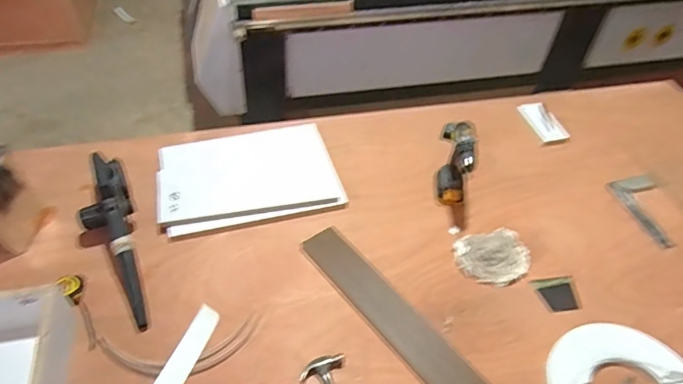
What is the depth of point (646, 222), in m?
1.406
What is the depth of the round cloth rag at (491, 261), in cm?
128.8
